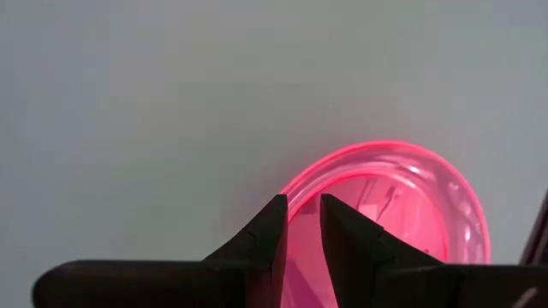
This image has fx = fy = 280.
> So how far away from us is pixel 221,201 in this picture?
The camera is 6.0 inches from pixel 221,201.
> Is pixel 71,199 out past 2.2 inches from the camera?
yes
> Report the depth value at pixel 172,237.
5.8 inches, roughly.
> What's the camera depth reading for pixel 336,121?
Roughly 6.6 inches.
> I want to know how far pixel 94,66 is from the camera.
Maybe 5.1 inches.
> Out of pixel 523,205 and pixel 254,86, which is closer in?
Closer: pixel 254,86
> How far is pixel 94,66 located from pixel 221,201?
It comes to 3.6 inches.
